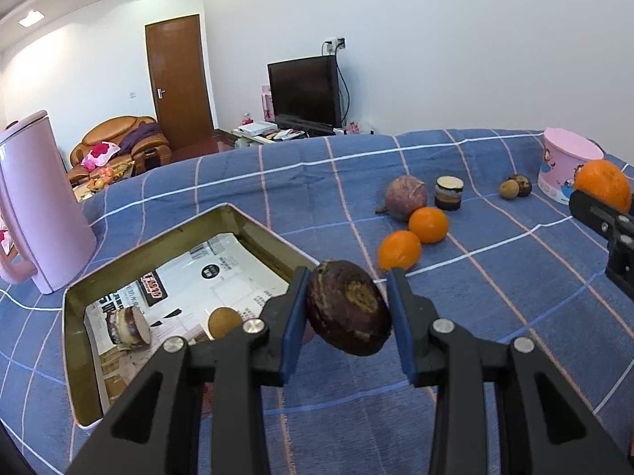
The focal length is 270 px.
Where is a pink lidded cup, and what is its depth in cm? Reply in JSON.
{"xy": [566, 164], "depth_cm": 27.8}
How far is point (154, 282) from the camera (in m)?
0.208
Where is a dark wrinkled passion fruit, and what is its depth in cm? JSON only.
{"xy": [349, 309], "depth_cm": 9.6}
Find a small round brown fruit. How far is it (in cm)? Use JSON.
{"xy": [223, 320], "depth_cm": 15.9}
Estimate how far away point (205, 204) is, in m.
0.305
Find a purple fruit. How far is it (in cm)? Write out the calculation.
Position in the image: (405, 191)
Edges: (391, 216), (418, 179)
Apparent size = √((418 - 391)² + (216 - 179)²) = 46 px
Physical size ≈ 4.8 cm
Distance from the camera = focal length · physical size / apparent size = 270 · 4.8 / 46 = 28.2 cm
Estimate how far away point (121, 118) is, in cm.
255.7
